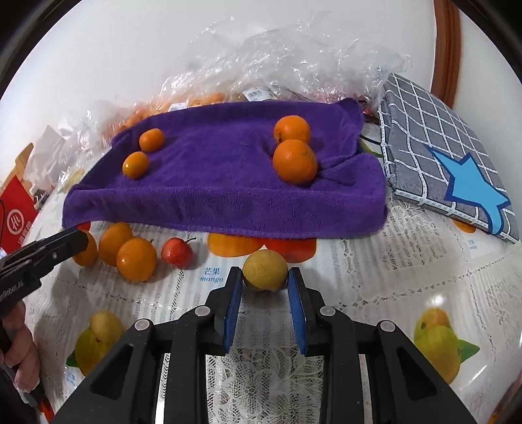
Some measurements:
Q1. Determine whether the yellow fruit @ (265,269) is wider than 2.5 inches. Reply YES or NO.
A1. NO

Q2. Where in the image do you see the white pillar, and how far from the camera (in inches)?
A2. This photo doesn't show any white pillar.

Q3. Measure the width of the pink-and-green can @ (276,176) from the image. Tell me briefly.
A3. No pink-and-green can in view, so I can't say.

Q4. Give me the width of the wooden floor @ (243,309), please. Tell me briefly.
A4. The camera can't see the wooden floor from here.

